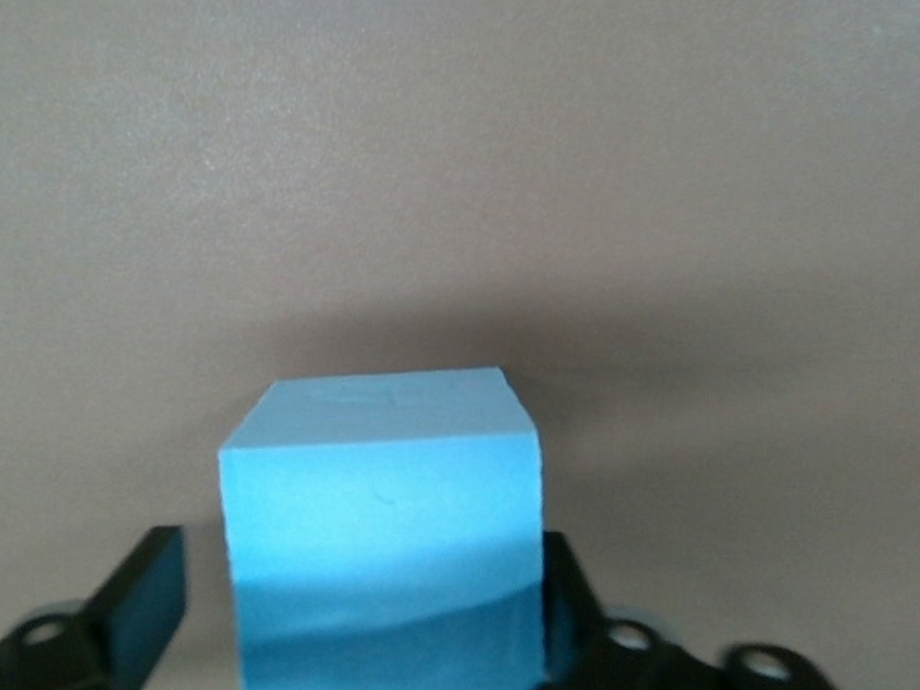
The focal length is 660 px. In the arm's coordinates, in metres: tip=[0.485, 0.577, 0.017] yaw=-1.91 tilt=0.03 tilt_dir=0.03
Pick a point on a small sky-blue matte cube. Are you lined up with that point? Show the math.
Small sky-blue matte cube: pixel (380, 537)
Where the gripper would land: (364, 549)
Offset right in the picture ≈ 0.006 m
Offset up in the picture ≈ 0.021 m
Picture right, in the arm's axes = (cos(yaw), sin(yaw)) = (cos(-1.91), sin(-1.91)) = (-0.333, -0.943)
Picture up, in the arm's axes = (-sin(yaw), cos(yaw)) = (0.943, -0.333)
Move = offset right × picture right + offset up × picture up = 0.006 × (-0.333, -0.943) + 0.021 × (0.943, -0.333) = (0.018, -0.013) m
Goal = tip + move = (0.485, 0.577) + (0.018, -0.013) = (0.503, 0.564) m
Distance to move = √(0.018² + (-0.013)²) = 0.022 m
Lined up (within 0.02 m)? 0.022 ≥ 0.02, so no
